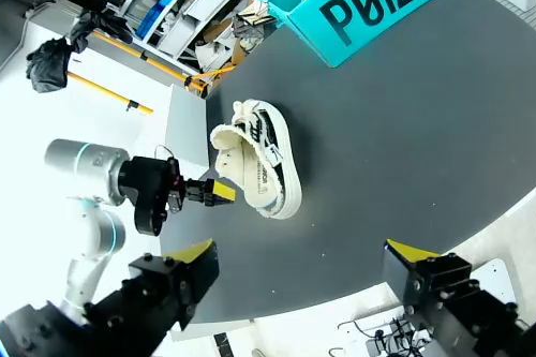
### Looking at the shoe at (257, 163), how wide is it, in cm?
13.5 cm

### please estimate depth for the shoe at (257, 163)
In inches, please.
14.7 in

